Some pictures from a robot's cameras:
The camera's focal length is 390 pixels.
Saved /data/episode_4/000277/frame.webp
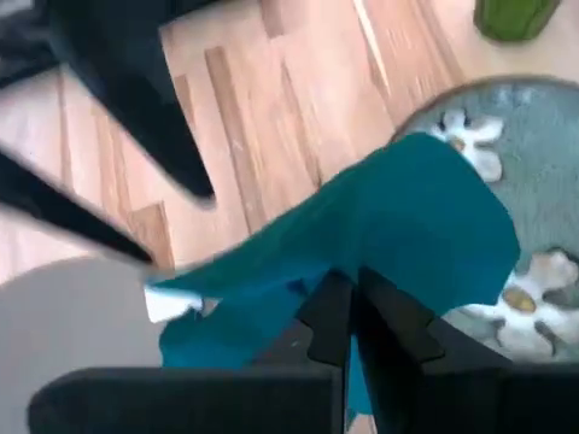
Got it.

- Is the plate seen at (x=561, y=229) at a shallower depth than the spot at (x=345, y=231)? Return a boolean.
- False
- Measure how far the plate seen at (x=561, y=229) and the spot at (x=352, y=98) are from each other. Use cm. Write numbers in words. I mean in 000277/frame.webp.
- Nineteen centimetres.
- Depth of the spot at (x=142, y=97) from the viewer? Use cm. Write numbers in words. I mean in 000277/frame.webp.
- Twelve centimetres.
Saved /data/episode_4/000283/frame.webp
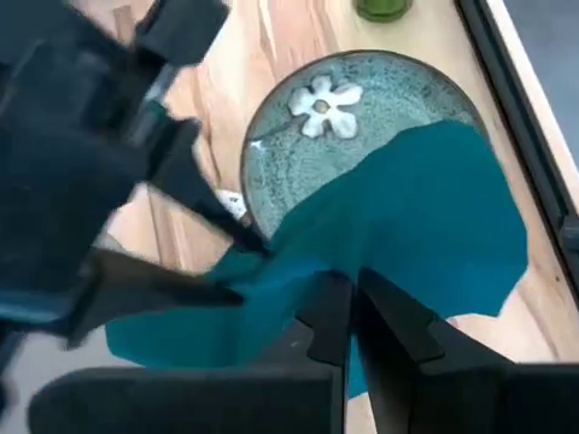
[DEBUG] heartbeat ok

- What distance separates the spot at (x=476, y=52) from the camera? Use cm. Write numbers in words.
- Thirty-six centimetres.
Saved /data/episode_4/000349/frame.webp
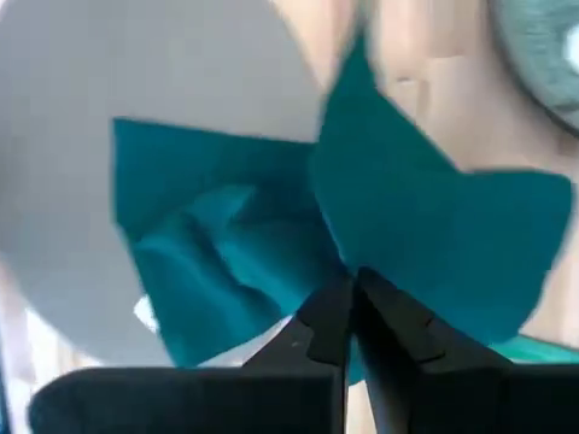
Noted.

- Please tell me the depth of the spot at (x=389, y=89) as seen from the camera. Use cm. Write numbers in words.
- Twenty-six centimetres.
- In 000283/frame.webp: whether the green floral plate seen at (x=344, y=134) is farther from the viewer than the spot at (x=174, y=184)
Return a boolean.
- True
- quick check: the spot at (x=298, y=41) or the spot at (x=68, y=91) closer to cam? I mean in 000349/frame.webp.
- The spot at (x=298, y=41).
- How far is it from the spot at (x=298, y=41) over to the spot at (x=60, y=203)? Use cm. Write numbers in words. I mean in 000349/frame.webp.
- Twenty-seven centimetres.
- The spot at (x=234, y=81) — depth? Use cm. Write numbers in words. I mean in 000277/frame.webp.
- Thirty-eight centimetres.
